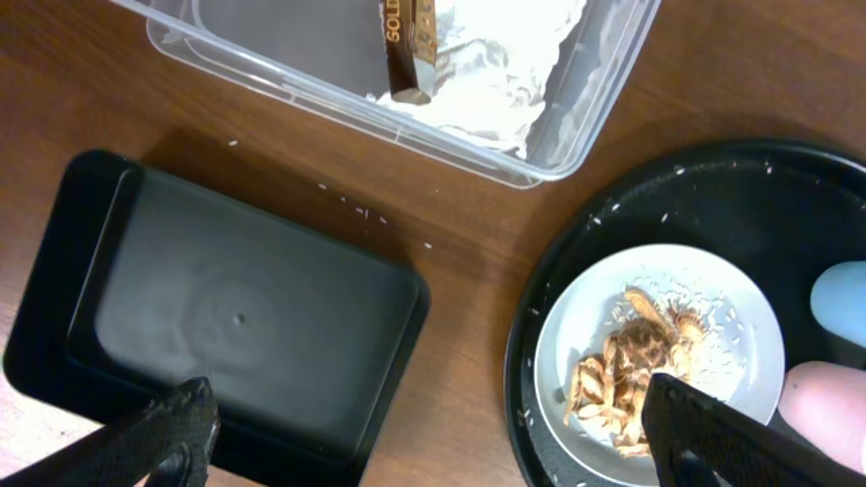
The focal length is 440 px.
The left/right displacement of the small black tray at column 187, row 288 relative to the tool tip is 19.6 cm left.
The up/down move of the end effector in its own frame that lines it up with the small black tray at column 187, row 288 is 11.3 cm down.
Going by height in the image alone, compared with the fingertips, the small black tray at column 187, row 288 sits higher.
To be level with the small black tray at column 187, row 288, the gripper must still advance 22.5 cm.
